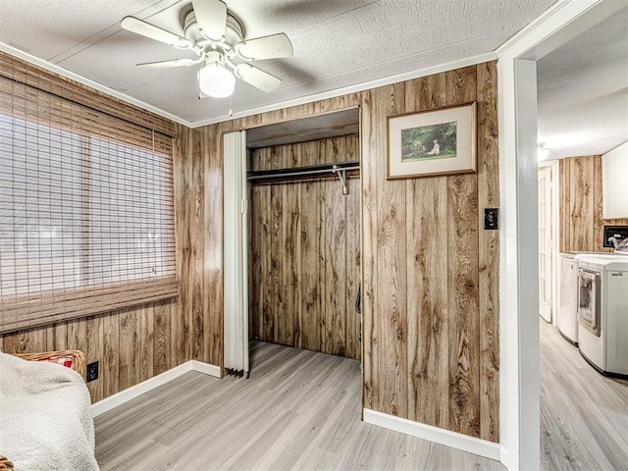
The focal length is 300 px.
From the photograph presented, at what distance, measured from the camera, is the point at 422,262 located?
1.99 metres

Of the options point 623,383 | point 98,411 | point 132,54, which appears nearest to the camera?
point 132,54

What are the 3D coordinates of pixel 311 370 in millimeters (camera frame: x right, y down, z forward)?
(-24, 1319, 2947)

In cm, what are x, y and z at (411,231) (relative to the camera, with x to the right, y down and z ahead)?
(65, -3, 202)

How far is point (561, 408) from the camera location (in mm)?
2277

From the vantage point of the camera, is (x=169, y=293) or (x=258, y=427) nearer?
(x=258, y=427)

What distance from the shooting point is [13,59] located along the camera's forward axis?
1.79m

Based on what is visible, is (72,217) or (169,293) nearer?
(72,217)

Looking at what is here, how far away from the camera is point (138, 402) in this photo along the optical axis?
2385mm

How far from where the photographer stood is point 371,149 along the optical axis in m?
2.15

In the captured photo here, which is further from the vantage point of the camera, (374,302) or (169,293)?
(169,293)

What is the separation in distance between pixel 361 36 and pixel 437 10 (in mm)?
386

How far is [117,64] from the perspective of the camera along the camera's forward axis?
1913mm

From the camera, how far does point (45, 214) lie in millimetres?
1947

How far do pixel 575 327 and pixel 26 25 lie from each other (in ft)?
17.4

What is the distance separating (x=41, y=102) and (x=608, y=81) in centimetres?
378

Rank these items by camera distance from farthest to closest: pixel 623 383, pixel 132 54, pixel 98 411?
pixel 623 383 > pixel 98 411 > pixel 132 54

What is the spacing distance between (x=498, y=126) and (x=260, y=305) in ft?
9.92

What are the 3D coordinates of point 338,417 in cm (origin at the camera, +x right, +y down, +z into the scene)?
(18, 133, 220)

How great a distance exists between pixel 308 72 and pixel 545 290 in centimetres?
477

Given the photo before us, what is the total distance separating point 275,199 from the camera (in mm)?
3600

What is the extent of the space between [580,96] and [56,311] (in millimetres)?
4050

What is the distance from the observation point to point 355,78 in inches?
82.0
